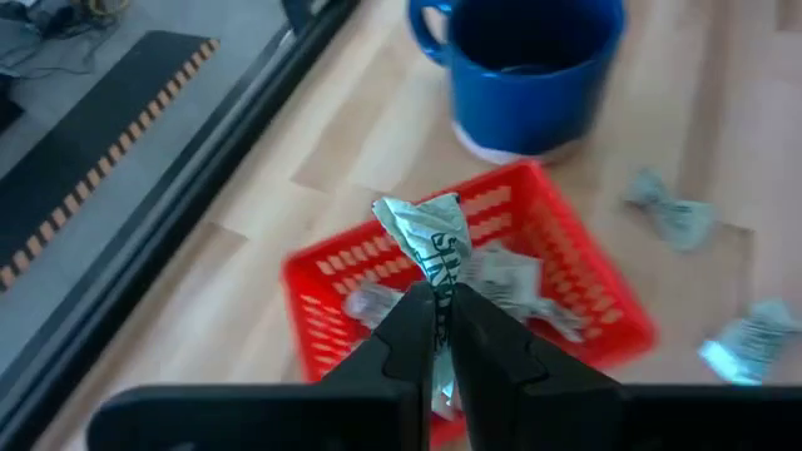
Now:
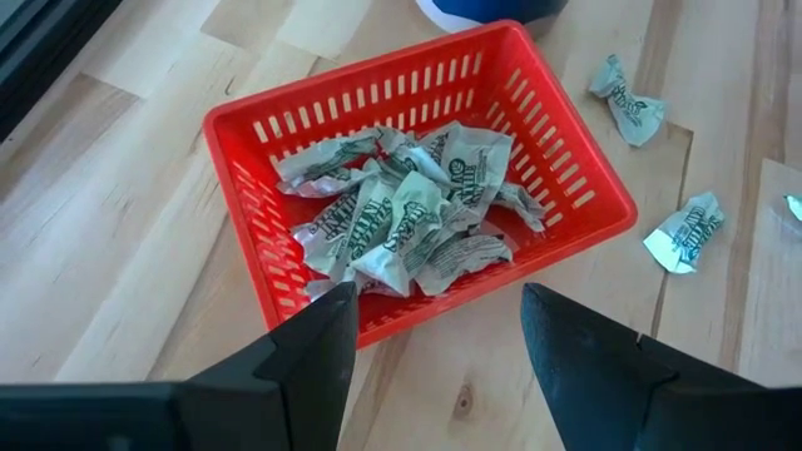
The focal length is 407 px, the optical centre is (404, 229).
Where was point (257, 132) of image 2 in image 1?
[321, 268]
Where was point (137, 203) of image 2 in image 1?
[239, 322]
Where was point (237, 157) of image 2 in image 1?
[305, 290]
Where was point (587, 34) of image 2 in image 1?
[622, 145]
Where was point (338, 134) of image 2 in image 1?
[389, 262]
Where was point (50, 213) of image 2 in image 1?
[181, 331]
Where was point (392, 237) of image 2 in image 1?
hidden
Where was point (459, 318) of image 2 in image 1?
hidden
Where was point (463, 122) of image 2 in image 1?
[504, 240]
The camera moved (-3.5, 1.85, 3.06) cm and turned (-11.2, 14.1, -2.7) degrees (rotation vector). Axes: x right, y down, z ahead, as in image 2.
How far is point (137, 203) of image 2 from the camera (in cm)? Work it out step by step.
In image 1: (239, 322)
Lens distortion: small
With the camera's turn undone = (239, 322) rotated by (11.2, -14.1, 2.7) degrees = (110, 237)
Shift in y = 237 − 203 = 34 px
Pixels from centre = 237 − 229 = 8 px
Depth = (focal length × move down − pixels from centre × move ahead) / shift = (407 × 1.85 − 8 × 3.06) / 34 = (752.95 − 24.48) / 34 = 728.47 / 34 = 21.4 cm
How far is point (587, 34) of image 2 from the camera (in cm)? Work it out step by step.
In image 1: (622, 145)
Lens distortion: small
With the camera's turn undone = (622, 145) rotated by (11.2, -14.1, 2.7) degrees = (519, 78)
Shift in x = 519 − 587 = -68 px
Pixels from centre = 519 − 404 = 115 px
Depth = (focal length × move right − pixels from centre × move ahead) / shift = (407 × (-3.5) − 115 × 3.06) / (-68) = (-1424.5 − 351.9) / (-68) = -1776.4 / (-68) = 26.1 cm
